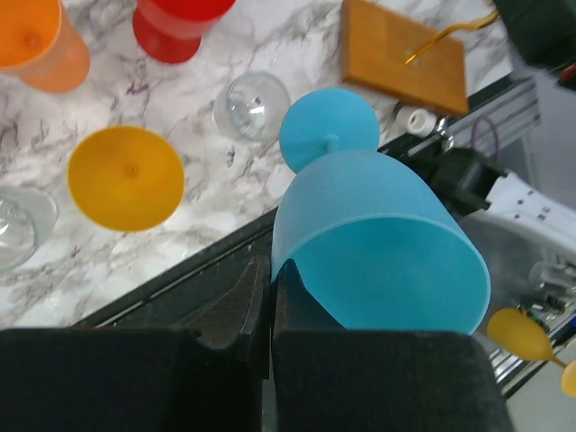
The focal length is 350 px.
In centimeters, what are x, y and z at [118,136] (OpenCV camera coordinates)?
(-13.3, -6.5, 27.0)

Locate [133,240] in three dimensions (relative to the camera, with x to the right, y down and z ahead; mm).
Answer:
(-196, 25, 438)

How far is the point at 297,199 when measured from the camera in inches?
5.41

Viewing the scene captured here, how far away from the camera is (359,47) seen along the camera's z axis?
17.96 inches

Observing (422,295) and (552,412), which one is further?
(552,412)

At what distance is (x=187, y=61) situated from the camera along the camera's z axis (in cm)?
41.8

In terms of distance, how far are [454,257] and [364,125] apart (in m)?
0.14

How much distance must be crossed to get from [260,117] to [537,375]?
8.019ft

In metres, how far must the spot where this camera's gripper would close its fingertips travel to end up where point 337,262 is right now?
0.05

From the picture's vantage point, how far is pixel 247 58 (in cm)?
44.4

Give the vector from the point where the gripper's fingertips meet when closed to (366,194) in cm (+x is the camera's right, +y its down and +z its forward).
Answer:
(3.2, -2.7, -3.3)

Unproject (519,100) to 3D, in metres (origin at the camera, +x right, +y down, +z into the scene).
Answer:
(0.420, -0.221, 0.641)

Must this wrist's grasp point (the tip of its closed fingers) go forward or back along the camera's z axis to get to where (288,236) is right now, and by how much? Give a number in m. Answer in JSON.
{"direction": "back", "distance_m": 0.028}

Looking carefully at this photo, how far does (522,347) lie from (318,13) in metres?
0.71

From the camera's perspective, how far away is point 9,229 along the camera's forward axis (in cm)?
36.4

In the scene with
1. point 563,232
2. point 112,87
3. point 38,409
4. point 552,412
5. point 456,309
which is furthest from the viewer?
point 552,412

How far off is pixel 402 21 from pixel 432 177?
0.736 feet

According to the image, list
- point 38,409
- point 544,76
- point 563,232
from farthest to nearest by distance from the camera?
point 544,76 → point 563,232 → point 38,409

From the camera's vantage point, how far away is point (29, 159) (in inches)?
14.91

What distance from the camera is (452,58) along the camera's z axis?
52.9 centimetres

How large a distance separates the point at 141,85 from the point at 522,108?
651mm

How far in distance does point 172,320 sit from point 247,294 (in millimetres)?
424

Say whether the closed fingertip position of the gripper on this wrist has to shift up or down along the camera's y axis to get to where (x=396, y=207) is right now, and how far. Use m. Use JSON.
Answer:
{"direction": "up", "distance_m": 0.023}

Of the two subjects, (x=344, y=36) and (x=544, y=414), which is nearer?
(x=344, y=36)

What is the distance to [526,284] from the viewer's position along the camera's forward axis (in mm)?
759

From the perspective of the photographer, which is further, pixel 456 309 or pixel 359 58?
pixel 359 58

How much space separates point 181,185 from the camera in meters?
0.29
